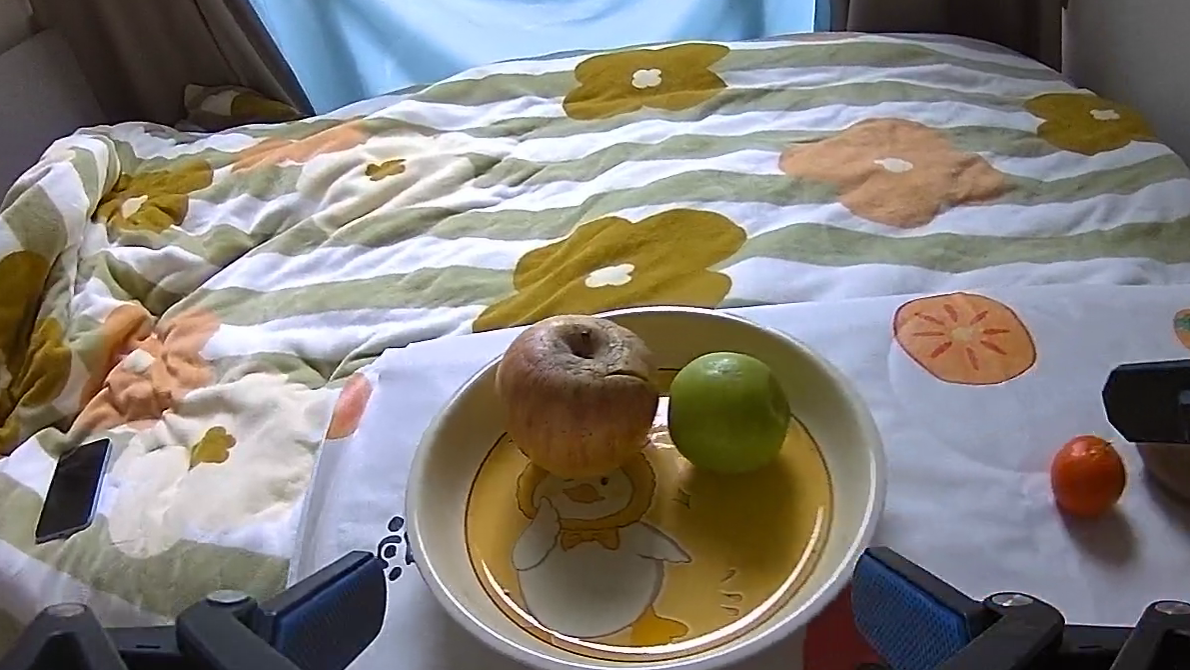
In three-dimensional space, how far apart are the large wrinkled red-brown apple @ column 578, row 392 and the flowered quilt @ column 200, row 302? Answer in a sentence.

My estimate is 81.0 centimeters.

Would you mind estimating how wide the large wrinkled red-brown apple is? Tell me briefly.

Roughly 6.4 centimeters.

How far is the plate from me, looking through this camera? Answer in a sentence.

That's 30.1 centimeters.

